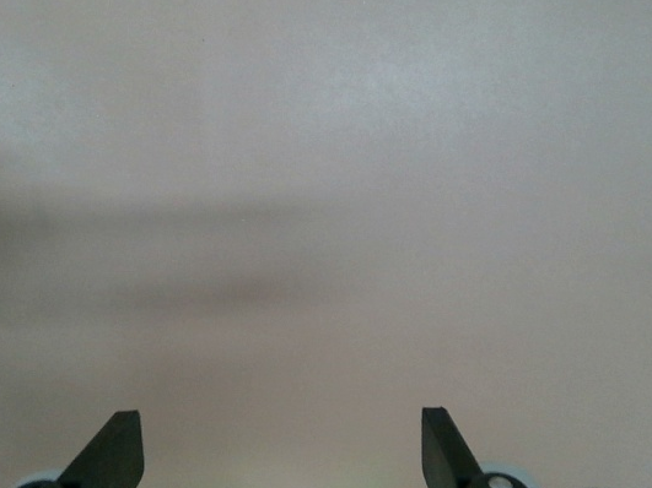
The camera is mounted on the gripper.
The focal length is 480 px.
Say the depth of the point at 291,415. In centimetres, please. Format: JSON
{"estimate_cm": 66.8}
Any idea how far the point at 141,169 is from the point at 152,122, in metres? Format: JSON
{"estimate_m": 0.061}
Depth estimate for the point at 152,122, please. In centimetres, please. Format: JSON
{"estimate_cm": 56.9}
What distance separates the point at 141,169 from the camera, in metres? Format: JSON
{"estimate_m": 0.583}
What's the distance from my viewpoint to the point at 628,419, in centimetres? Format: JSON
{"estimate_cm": 67.5}
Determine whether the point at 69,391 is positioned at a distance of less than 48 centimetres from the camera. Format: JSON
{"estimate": false}
